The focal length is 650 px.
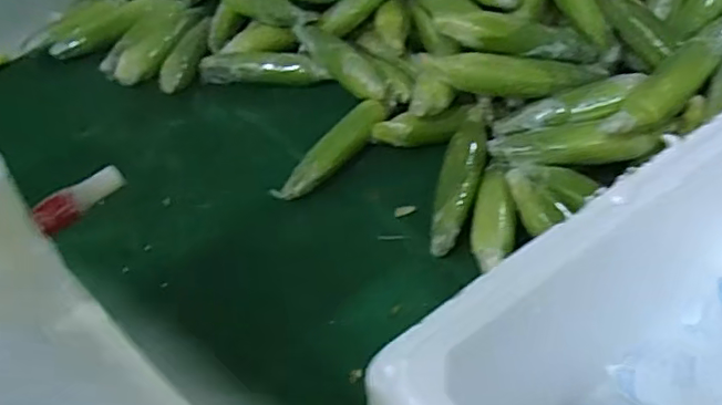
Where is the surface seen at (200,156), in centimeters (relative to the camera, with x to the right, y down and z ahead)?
(-25.1, -7.2, 102.9)

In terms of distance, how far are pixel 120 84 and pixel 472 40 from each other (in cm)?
63.1

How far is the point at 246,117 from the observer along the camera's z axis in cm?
109.1

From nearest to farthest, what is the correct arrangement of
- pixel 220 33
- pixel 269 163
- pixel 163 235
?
pixel 163 235
pixel 269 163
pixel 220 33

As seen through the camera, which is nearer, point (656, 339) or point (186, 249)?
point (656, 339)

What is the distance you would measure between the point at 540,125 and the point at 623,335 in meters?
0.344

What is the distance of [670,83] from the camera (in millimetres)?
791

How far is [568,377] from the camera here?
61.3 centimetres

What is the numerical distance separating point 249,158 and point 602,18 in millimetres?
557

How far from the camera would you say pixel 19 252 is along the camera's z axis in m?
0.414

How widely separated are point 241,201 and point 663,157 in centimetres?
61.6

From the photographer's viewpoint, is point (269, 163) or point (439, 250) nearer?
point (439, 250)

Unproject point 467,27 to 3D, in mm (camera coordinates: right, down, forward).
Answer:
(147, -241, 894)

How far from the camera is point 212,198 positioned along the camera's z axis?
960mm

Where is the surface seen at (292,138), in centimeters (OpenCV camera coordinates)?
(-11.0, -10.3, 105.5)

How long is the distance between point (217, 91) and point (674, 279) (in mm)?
794

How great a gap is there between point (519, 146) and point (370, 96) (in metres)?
0.244

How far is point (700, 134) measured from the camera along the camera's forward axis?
0.508m

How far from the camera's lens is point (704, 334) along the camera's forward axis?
64.3 centimetres

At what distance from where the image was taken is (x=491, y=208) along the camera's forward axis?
0.822 metres

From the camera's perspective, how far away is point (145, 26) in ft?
4.048

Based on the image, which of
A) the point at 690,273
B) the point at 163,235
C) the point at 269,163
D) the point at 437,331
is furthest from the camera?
the point at 269,163

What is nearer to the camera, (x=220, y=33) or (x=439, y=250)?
(x=439, y=250)
